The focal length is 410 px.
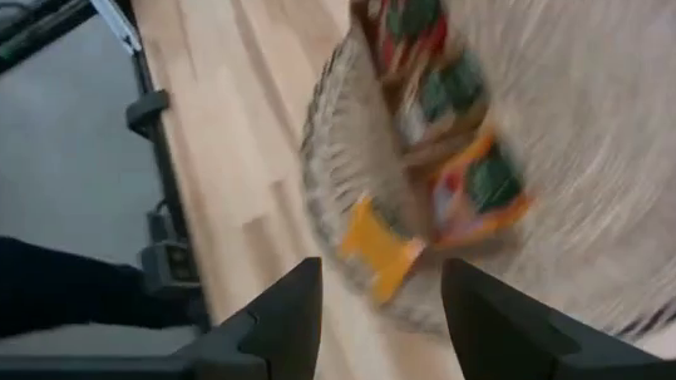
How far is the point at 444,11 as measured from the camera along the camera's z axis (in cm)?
32.7

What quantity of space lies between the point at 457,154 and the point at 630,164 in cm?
14.3

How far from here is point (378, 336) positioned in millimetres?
336

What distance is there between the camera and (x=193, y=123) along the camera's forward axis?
0.466m

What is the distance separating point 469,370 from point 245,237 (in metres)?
0.337

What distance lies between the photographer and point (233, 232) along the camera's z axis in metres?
0.408

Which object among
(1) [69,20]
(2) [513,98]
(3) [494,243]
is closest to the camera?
(3) [494,243]

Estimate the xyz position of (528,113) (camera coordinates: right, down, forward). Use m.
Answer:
(0.167, -0.067, 0.354)

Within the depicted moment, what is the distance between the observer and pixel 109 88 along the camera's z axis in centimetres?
53.3

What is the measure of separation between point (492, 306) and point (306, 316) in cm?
3.6

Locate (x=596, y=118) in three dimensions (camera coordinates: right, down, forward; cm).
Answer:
(21.6, -5.9, 33.4)

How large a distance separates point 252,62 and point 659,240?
42.1cm

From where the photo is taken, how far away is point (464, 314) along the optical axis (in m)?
0.089

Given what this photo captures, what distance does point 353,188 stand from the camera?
383mm

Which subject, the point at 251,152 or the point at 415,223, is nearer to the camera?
the point at 415,223

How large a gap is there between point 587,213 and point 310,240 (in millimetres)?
234

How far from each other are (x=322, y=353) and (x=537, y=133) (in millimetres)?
264

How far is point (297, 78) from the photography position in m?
0.442

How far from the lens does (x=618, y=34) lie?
1.150ft

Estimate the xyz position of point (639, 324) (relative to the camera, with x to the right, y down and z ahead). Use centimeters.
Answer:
(21.6, 9.6, 28.1)

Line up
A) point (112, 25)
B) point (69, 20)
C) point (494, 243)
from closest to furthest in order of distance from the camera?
1. point (494, 243)
2. point (112, 25)
3. point (69, 20)

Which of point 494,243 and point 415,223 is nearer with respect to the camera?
point 415,223

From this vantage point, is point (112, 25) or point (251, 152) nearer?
point (251, 152)
